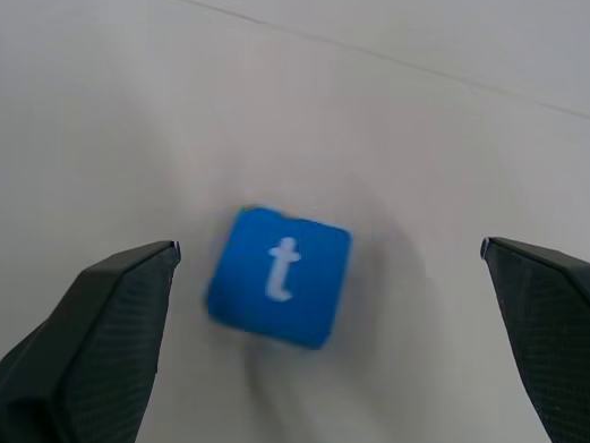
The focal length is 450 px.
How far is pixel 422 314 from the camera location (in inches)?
4.54

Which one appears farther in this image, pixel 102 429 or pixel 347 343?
pixel 347 343

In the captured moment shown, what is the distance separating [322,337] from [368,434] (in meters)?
0.026

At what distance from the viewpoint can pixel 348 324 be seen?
0.380 feet

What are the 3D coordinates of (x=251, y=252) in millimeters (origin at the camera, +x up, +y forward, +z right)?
(-7, 108, -10)

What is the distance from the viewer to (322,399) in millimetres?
107

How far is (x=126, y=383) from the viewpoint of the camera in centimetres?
7.2

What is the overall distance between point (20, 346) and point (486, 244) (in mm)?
92

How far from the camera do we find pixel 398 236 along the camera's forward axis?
5.01 inches

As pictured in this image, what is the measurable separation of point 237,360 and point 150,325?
0.033 metres

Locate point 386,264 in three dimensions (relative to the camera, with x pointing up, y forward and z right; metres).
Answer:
(-0.012, 0.123, 0.025)

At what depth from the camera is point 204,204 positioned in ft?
0.430

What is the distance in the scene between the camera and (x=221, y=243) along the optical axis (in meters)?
0.126

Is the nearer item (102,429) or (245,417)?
(102,429)

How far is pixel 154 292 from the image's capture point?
87mm

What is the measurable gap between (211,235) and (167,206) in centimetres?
1.6

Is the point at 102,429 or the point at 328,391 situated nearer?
the point at 102,429

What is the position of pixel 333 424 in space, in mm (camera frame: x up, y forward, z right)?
(-48, 104, 9)

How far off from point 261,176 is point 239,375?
5.8cm

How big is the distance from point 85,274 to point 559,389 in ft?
0.265

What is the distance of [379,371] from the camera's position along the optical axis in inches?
4.31
